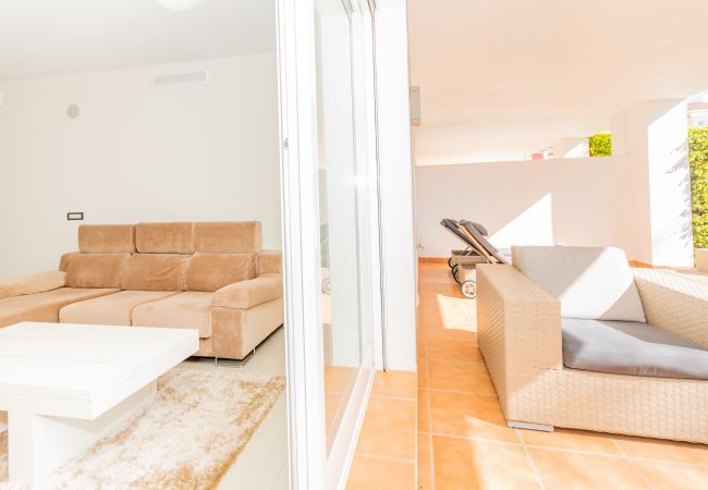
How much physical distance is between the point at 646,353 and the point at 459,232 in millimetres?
2988

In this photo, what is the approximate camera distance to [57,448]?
4.93ft

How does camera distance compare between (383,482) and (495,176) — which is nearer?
(383,482)

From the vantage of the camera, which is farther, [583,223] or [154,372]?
[583,223]

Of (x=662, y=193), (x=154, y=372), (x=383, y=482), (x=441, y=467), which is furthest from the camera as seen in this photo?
(x=662, y=193)

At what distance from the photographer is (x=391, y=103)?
206 centimetres

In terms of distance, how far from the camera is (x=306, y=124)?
2.88 feet

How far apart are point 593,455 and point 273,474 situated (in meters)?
1.30

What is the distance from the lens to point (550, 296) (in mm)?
1702

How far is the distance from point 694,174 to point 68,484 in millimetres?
7962

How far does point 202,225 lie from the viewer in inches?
134

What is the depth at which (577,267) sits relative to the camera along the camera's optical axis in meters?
2.12

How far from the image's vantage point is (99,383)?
144 cm

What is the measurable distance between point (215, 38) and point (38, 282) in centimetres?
270

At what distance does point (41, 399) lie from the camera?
1.42 metres

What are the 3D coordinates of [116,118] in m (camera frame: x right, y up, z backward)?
(-2.56, 1.36, -3.95)

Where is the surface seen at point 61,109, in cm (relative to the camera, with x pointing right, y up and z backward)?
(-326, 151, -409)

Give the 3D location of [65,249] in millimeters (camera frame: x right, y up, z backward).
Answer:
(-3256, -55, -4156)

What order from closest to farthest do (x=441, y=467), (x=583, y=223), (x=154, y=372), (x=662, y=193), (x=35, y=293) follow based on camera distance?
(x=441, y=467)
(x=154, y=372)
(x=35, y=293)
(x=662, y=193)
(x=583, y=223)

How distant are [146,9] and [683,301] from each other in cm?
396

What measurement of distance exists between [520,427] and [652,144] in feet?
20.3

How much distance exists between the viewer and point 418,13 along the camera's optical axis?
3.27m

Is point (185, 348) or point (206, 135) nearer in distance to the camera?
point (185, 348)
